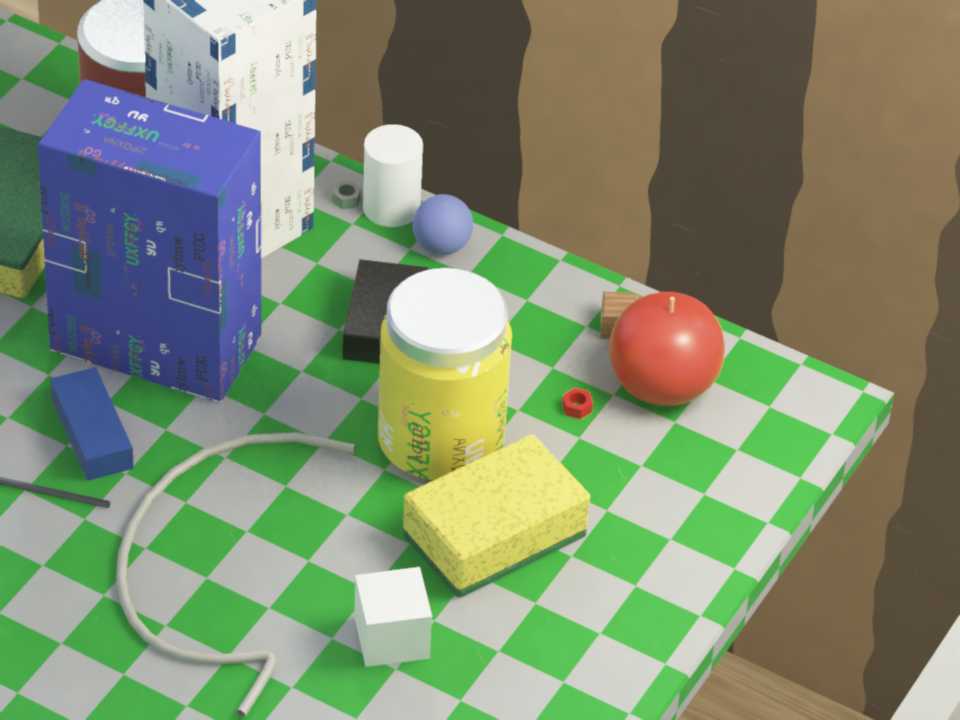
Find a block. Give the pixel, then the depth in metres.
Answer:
(91, 423), 2.144 metres

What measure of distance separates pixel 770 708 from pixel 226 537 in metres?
0.968

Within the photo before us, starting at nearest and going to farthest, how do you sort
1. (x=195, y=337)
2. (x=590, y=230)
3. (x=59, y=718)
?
1. (x=59, y=718)
2. (x=195, y=337)
3. (x=590, y=230)

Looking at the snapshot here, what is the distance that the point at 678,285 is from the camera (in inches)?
109.52

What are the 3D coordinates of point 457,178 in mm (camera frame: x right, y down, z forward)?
(-17, -139, 2836)

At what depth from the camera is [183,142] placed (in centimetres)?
209.5

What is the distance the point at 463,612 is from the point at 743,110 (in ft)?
2.193

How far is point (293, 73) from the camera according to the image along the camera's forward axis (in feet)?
7.170

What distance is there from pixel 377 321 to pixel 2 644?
1.026 feet

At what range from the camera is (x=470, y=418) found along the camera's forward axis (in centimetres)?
210.8

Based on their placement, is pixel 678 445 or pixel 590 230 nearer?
pixel 678 445

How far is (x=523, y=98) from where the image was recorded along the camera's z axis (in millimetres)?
2743

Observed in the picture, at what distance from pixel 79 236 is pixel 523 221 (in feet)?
2.452

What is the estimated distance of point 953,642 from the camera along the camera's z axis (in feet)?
5.139

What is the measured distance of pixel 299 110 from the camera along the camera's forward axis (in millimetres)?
2211

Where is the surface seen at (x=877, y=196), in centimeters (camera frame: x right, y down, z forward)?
(28.0, -11.5, 261.7)

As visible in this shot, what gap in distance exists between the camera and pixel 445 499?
6.858 ft

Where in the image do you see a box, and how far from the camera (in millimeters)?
(152, 239), 2108 millimeters

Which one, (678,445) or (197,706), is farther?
(678,445)
